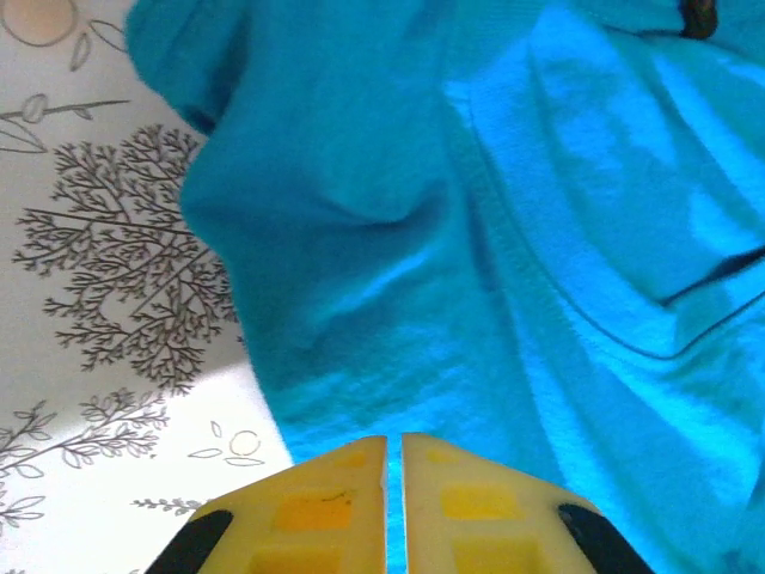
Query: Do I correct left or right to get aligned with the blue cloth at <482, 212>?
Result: Right.
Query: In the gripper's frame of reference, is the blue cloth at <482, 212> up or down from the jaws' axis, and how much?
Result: 3.6 cm up.
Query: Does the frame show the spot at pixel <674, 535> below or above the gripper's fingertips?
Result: Below.
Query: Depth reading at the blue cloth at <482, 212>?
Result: 12.1 cm.
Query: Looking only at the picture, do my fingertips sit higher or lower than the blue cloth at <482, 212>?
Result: Lower.
